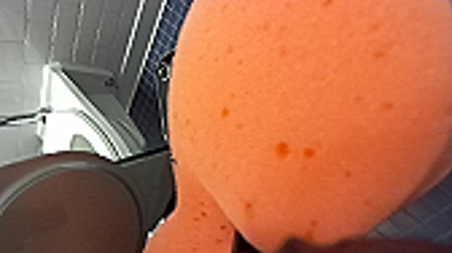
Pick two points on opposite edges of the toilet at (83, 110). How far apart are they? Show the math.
Physical size ≈ 34.4 cm
Edge pixels: (42, 106), (128, 116)
Apparent size = √((128 − 42)² + (116 − 106)²) = 87 px
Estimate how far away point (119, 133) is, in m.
0.789
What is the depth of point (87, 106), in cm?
82.4
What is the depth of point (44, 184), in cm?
15.4
